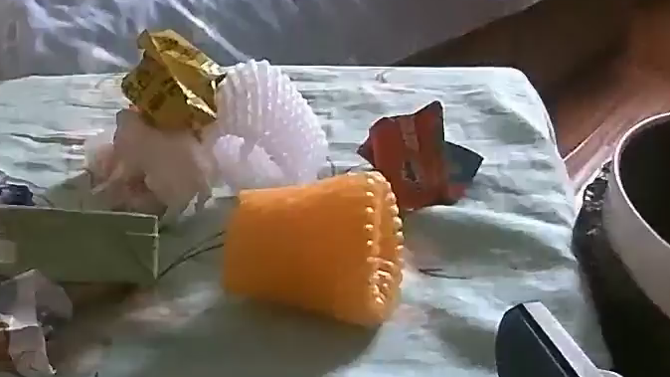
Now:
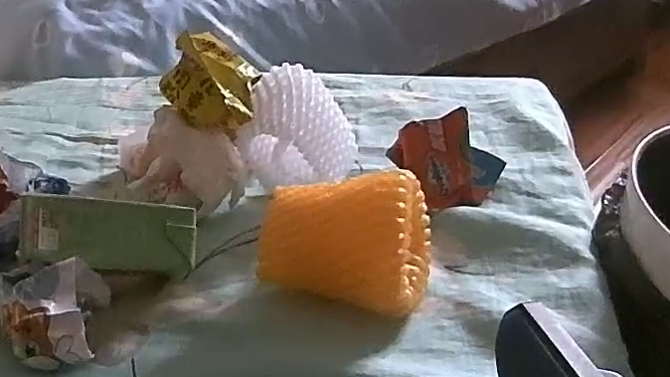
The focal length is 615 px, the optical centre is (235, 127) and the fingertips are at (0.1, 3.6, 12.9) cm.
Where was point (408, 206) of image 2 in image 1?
[376, 211]
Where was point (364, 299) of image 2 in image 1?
[333, 309]
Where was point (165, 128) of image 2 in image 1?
[128, 131]
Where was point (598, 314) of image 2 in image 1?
[580, 320]
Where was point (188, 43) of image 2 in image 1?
[148, 42]
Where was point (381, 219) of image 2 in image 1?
[349, 225]
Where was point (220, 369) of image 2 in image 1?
out of view
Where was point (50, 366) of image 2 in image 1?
out of view
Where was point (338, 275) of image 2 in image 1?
[306, 283]
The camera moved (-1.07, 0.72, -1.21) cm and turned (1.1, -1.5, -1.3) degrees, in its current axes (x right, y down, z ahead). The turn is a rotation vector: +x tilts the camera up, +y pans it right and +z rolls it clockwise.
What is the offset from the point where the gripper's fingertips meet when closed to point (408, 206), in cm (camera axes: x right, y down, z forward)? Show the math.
Match in image 1: (376, 211)
Lens distortion: small
With the camera's turn undone = (376, 211) rotated by (-1.1, 1.5, 1.3) degrees = (391, 227)
Parallax in y = 227 − 206 = 21 px
Pixels from centre = 227 − 127 = 100 px
Depth = (focal length × move down − pixels from centre × move ahead) ÷ parallax = (615 × 0.72 − 100 × (-1.21)) ÷ 21 = (442.8 − (-121)) ÷ 21 = 563.8 ÷ 21 = 26.8 cm
Right of the camera ≈ 7.8 cm
Down from the camera ≈ 3.6 cm
From the fingertips = (right, down, depth) − fingertips = (7.8, 3.6, 26.8) − (0.1, 3.6, 12.9) = (7.7, 0.0, 13.9) cm
Is that point where the fingertips would close? no
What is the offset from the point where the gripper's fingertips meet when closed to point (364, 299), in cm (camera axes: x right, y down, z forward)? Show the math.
Match in image 1: (333, 309)
Lens distortion: small
With the camera's turn undone = (333, 309) rotated by (-1.1, 1.5, 1.3) degrees = (346, 325)
Parallax in y = 325 − 299 = 26 px
Pixels from centre = 325 − 127 = 198 px
Depth = (focal length × move down − pixels from centre × move ahead) ÷ parallax = (615 × 0.72 − 198 × (-1.21)) ÷ 26 = (442.8 − (-239.58)) ÷ 26 = 682.38 ÷ 26 = 26.2 cm
Right of the camera ≈ 5.7 cm
Down from the camera ≈ 7.7 cm
From the fingertips = (right, down, depth) − fingertips = (5.7, 7.7, 26.2) − (0.1, 3.6, 12.9) = (5.6, 4.1, 13.3) cm
Is that point where the fingertips would close? no
